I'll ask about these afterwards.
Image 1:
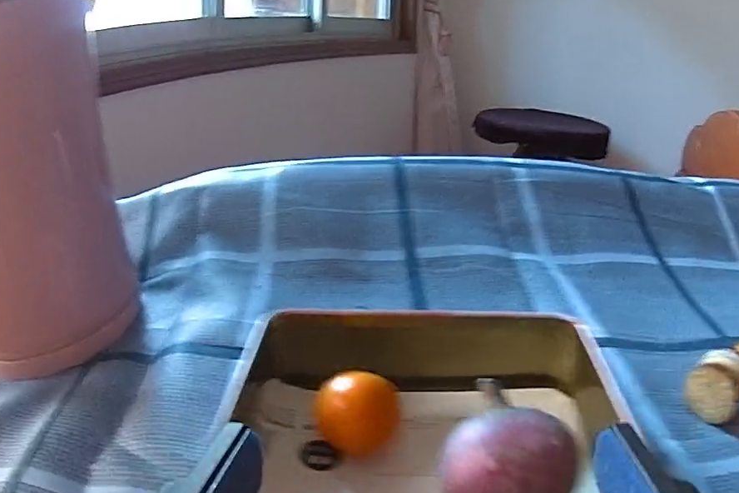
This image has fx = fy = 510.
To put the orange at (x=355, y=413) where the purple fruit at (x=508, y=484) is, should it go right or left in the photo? Right
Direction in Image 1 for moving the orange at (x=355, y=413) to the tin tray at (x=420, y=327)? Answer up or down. Up
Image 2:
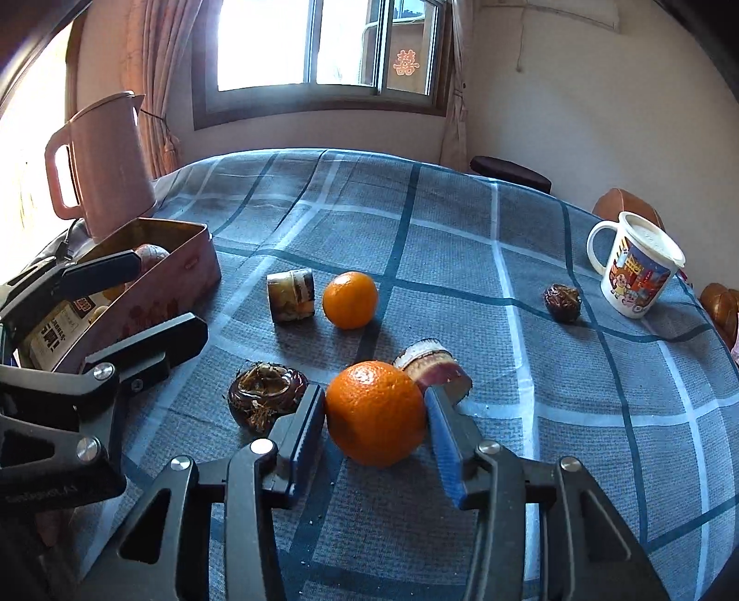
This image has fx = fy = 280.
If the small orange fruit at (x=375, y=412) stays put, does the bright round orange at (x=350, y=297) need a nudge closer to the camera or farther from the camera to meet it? Closer
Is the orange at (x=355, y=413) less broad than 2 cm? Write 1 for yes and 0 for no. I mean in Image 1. 0
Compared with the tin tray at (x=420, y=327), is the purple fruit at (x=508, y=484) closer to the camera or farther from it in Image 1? Closer
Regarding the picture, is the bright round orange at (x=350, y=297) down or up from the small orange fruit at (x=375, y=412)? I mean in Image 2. Up
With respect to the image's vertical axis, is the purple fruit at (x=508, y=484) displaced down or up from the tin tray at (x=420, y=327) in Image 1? Down
